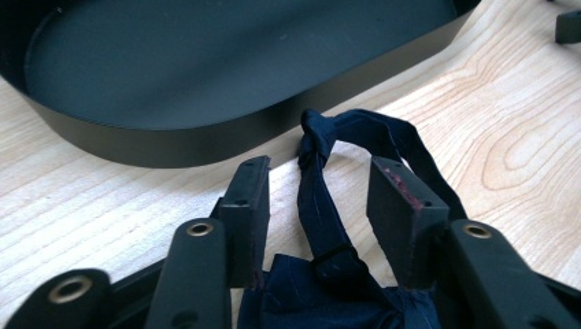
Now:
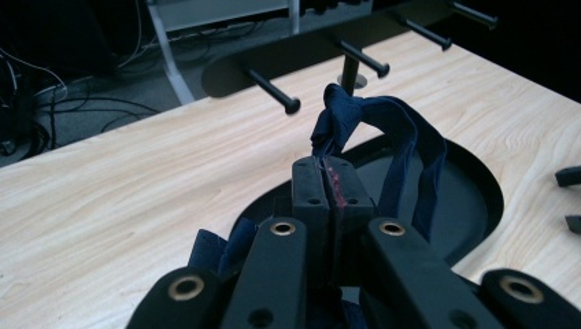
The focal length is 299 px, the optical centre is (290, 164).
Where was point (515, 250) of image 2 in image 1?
[490, 59]
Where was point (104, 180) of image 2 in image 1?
out of view
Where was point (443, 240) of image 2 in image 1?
[395, 39]
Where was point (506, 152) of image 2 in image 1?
out of view
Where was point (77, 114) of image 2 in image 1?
out of view
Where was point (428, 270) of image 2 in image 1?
on the gripper
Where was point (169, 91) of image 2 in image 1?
out of view
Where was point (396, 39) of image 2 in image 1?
out of view
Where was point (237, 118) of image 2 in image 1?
out of view
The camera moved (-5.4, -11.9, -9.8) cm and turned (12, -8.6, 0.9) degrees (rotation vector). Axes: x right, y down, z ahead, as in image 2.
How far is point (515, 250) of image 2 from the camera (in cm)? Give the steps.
In image 1: (490, 59)
Lens distortion: small
With the camera's turn undone = (490, 59) rotated by (-12, 8.6, -0.9) degrees = (548, 114)
Shift in y = 114 - 250 = -136 px
Pixels from centre = 114 - 164 = -50 px
Depth = (focal length * move down - pixels from centre * move ahead) / shift = (299 * (-11.9) - (-50) * (-9.8)) / (-136) = (-3558.1 - 490) / (-136) = -4048.1 / (-136) = 29.8 cm
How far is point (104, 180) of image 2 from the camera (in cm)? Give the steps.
In image 1: out of view, so can't triangulate
Estimated depth ~ 34.5 cm
